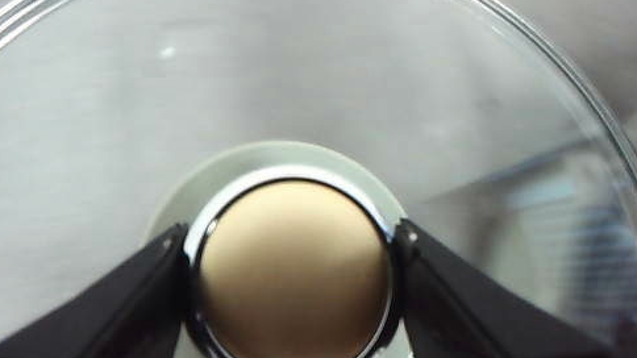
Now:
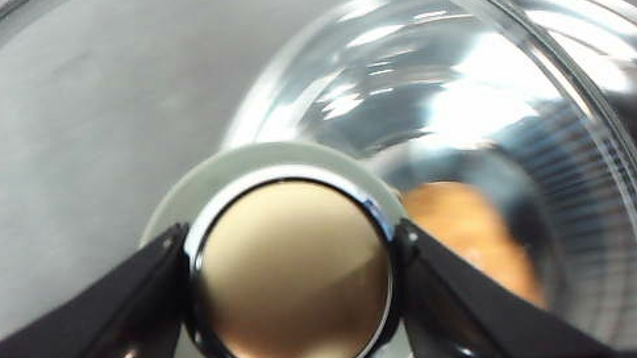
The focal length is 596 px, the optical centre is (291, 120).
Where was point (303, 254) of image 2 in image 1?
moved
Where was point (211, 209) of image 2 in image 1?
moved
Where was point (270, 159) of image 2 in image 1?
moved
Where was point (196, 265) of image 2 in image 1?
moved
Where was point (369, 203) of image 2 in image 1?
moved
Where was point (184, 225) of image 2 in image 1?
on the gripper
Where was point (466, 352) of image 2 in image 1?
on the gripper
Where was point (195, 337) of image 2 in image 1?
moved
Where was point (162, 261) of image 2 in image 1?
on the gripper
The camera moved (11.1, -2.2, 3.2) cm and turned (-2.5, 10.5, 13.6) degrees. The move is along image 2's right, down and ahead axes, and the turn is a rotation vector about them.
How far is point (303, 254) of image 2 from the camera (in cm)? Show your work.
Match in image 1: it moved, so can't triangulate
Depth: about 11.3 cm
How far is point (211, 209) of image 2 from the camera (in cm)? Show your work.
Match in image 1: it moved, so can't triangulate
Depth: about 11.7 cm
